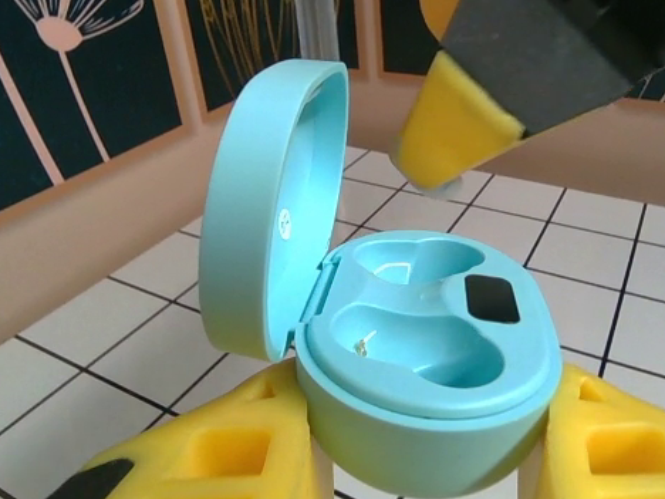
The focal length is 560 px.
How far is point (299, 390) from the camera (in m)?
0.080
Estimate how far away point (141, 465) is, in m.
0.064
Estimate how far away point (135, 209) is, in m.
0.637
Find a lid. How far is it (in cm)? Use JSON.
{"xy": [279, 161], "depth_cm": 7.6}
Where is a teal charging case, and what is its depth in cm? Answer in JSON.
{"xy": [421, 331], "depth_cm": 8.9}
